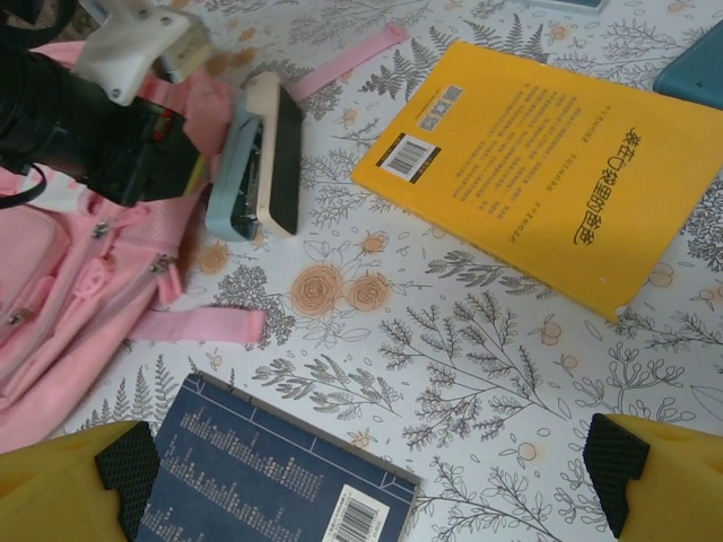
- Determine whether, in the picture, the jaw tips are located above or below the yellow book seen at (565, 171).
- Below
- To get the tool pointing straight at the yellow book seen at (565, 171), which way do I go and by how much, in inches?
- Right 5.1 in and up 0.4 in
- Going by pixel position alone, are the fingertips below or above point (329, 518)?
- Above
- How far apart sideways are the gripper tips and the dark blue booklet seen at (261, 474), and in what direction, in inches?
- Left 2.5 in
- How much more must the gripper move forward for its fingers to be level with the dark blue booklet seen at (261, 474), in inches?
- 4.9 in
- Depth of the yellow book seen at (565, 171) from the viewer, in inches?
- 11.0 in
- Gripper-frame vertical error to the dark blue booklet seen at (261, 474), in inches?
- Down 6.3 in
